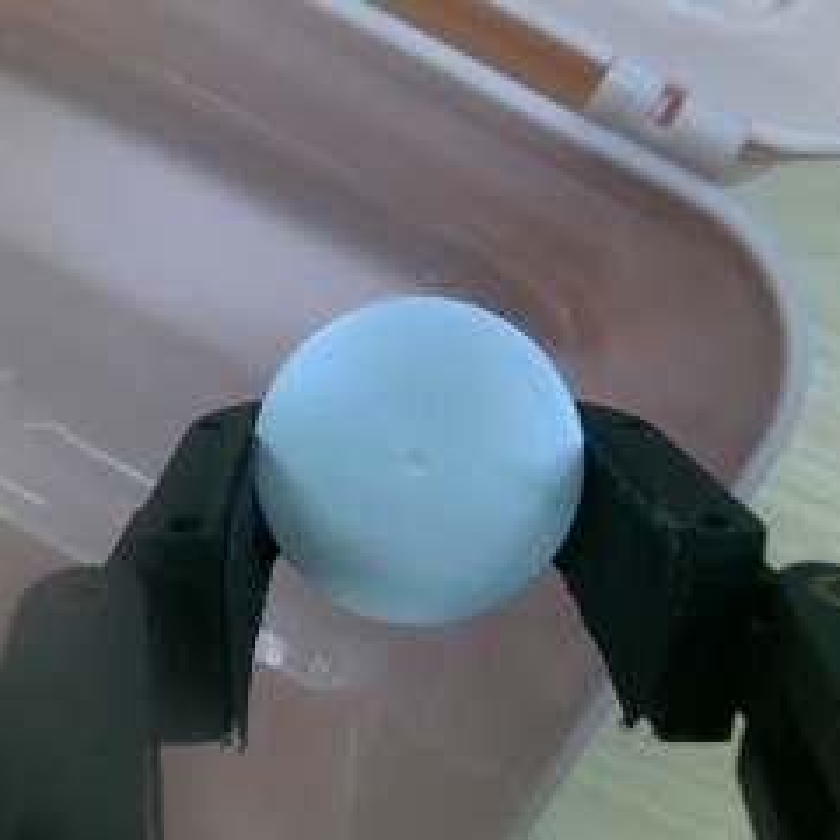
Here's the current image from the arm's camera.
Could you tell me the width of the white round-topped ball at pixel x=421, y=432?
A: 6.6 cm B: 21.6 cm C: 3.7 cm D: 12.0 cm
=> C
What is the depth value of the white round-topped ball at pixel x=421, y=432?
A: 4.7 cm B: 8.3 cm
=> B
